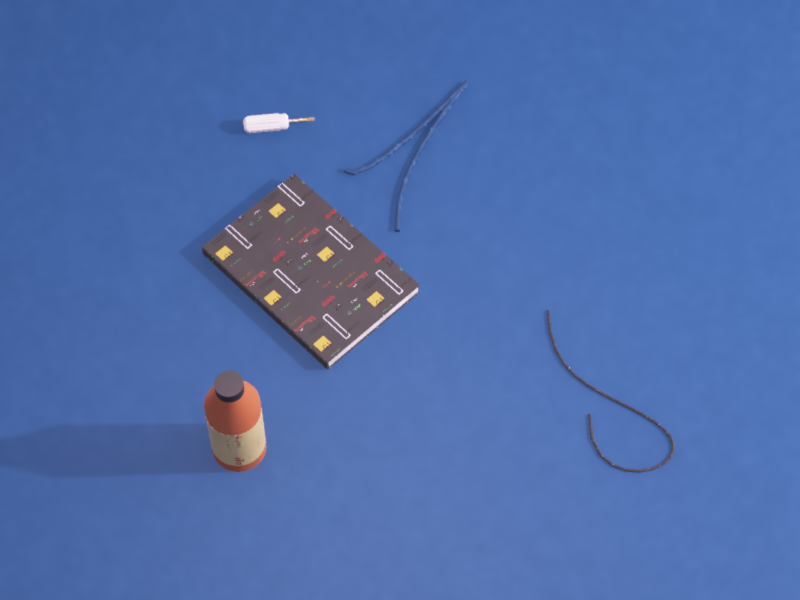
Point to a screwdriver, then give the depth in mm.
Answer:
(269, 122), 2450 mm

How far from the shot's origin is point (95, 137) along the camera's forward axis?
2.463 meters

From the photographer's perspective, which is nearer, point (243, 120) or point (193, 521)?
point (193, 521)

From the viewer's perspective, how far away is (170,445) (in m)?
2.265

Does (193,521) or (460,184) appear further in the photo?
(460,184)

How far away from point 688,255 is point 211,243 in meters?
0.536

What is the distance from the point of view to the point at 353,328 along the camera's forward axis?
231.7 cm

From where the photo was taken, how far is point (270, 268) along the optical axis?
235.5cm

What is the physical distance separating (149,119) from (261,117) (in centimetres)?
13.4

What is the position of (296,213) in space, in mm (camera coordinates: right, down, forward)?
(-117, -98, 2391)

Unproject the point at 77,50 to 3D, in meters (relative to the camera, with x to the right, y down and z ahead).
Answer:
(-0.385, -0.298, 2.525)

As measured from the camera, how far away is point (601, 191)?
2422 mm

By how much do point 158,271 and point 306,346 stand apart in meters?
0.197

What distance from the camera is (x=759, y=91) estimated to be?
2.490m

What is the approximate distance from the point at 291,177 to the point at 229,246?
4.48 inches

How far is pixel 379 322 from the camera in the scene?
233.4 centimetres

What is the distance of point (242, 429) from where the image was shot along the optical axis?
216.6 centimetres

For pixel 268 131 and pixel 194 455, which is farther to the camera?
pixel 268 131
